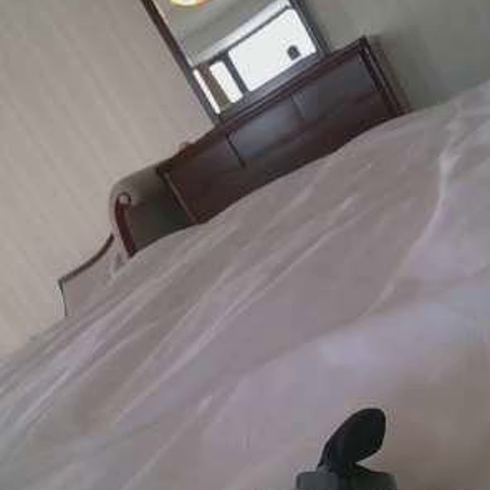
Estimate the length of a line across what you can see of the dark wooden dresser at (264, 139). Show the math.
Physical size ≈ 110.9 cm
Edge pixels: (172, 192), (384, 73)
Apparent size = √((384 − 172)² + (192 − 73)²) = 243 px
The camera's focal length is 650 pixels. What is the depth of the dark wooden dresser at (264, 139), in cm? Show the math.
Depth = focal length × physical size ÷ apparent size = 650 × 110.9 ÷ 243 = 296.6 cm
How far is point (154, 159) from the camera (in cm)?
346.6
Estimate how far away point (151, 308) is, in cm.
77.2
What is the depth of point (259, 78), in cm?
319.3
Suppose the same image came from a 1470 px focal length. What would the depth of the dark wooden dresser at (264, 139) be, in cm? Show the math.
Depth = focal length × physical size ÷ apparent size = 1470 × 110.9 ÷ 243 = 670.9 cm
